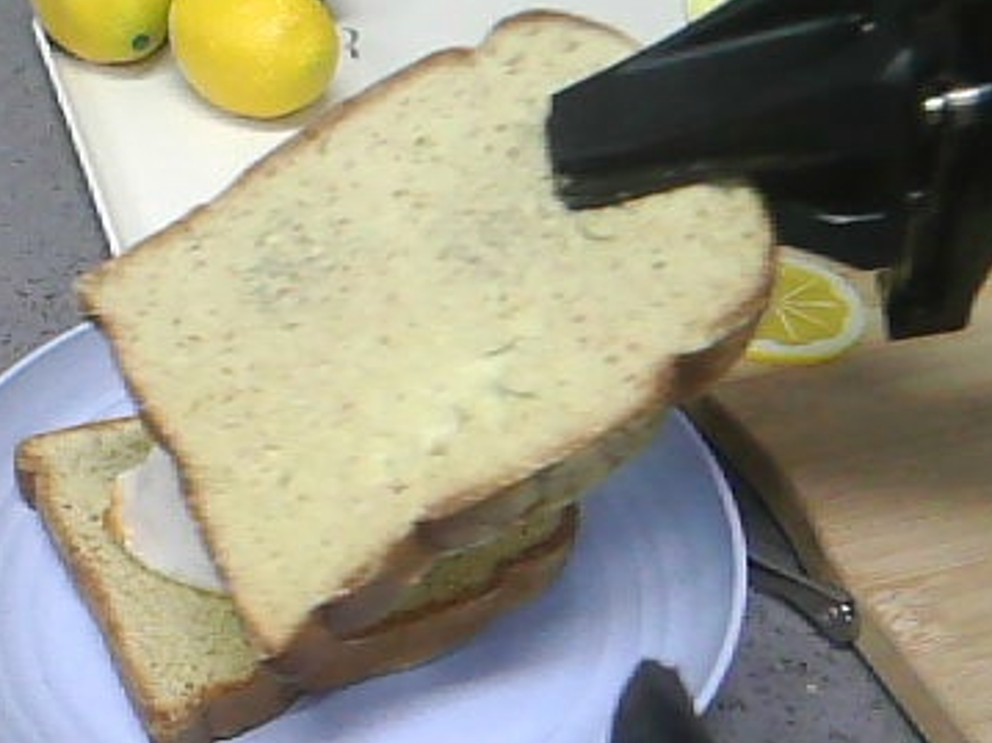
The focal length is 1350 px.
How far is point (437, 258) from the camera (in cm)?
30.1
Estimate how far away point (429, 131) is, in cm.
31.4
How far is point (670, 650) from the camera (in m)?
0.350
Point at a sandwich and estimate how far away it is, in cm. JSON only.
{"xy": [388, 354], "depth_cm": 29.7}
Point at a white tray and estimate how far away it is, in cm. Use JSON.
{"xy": [161, 153], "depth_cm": 56.0}
